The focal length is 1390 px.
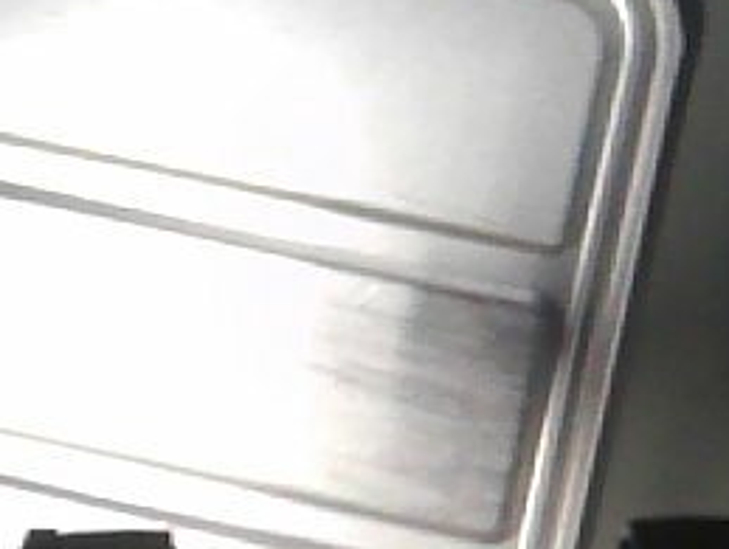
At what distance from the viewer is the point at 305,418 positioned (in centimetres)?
21.5

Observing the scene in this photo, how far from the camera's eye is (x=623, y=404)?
21.0cm

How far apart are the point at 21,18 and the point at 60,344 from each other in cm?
5.1

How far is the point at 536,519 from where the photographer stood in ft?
0.70

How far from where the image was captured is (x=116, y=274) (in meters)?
0.21

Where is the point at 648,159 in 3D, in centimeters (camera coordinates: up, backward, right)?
(1.7, -20.5, 4.2)

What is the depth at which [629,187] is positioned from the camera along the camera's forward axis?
0.21 m

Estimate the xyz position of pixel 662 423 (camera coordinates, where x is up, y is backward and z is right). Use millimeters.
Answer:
(-22, -210, 45)

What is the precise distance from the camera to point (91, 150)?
0.21 metres

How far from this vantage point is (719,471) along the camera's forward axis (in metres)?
0.21

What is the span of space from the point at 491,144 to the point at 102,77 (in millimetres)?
60

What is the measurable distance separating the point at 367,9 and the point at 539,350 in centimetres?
5.7

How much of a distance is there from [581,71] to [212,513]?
0.292ft

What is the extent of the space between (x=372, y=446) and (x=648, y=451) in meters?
0.04

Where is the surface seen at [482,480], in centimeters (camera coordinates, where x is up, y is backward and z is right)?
(-3.2, -21.4, 1.8)

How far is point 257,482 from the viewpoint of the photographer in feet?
0.71

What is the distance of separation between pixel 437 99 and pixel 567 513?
0.217 feet

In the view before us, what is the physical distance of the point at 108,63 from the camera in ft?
0.69
